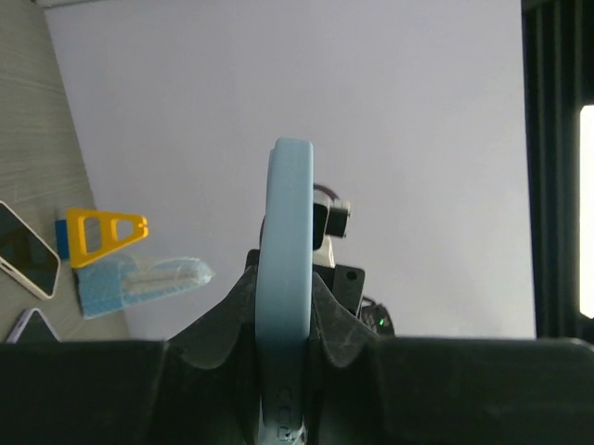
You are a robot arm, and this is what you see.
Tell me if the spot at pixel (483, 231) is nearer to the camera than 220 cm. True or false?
true
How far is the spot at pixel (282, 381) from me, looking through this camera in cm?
9.3 cm
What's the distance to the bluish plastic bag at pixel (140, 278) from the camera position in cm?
69.0 cm
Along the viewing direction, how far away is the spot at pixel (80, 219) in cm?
64.4 cm
